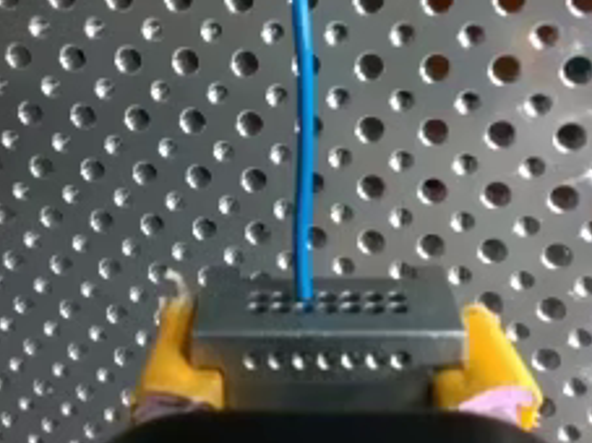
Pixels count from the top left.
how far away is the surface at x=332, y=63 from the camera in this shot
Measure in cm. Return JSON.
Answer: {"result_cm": 24.1}
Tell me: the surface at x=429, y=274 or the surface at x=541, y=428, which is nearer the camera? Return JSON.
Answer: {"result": "surface at x=429, y=274"}
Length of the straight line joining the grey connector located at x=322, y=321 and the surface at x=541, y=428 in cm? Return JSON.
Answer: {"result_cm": 18.4}
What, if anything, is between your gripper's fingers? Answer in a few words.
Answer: A dark grey connector block
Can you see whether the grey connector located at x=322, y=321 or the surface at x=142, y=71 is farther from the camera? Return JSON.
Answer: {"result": "surface at x=142, y=71"}
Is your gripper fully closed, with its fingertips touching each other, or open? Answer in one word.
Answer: Open
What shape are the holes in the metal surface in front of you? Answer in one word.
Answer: Round
